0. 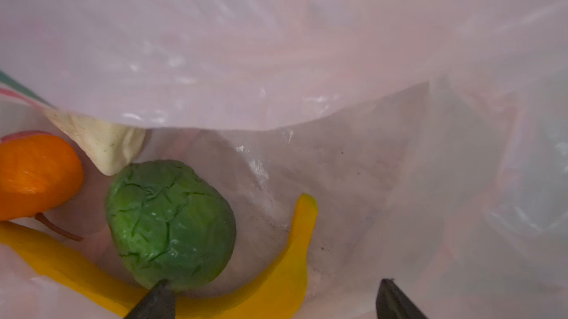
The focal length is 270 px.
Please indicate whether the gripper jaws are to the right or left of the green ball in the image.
Right.
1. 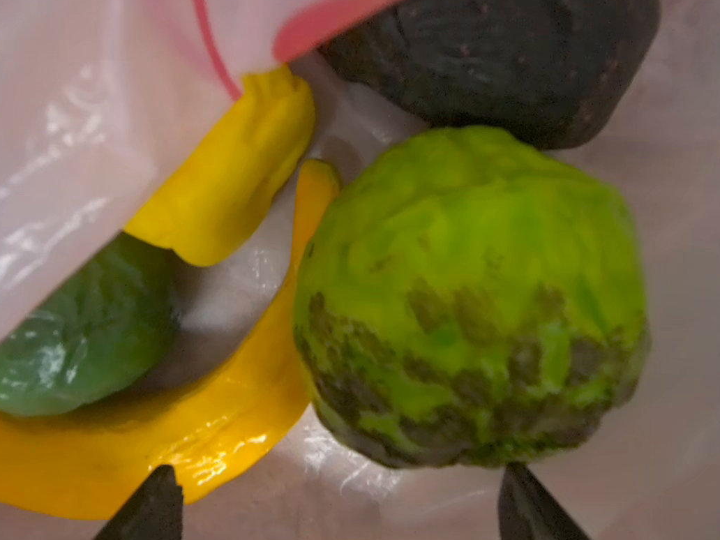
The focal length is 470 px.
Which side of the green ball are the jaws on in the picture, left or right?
Left.
